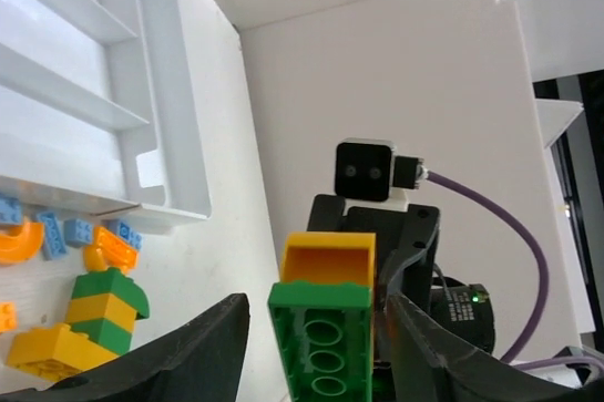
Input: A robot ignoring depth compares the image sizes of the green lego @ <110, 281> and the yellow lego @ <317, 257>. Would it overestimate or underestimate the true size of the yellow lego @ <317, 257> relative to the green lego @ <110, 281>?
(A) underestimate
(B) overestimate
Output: B
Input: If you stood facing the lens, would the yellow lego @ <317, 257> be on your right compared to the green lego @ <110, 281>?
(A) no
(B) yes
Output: A
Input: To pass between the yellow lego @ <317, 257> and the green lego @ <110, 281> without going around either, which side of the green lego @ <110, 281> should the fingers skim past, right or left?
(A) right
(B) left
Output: A
